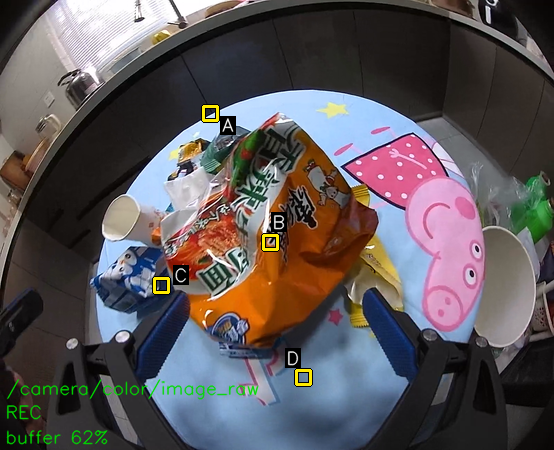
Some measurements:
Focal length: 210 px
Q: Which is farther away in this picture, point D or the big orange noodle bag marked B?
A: Point D is more distant.
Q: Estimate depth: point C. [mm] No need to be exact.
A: The depth is 163 millimetres.
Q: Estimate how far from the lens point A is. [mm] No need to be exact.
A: Depth: 723 millimetres.
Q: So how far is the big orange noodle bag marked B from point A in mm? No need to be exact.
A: Around 821 millimetres, point to point.
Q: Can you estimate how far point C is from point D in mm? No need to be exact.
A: Straight line: 142 millimetres.
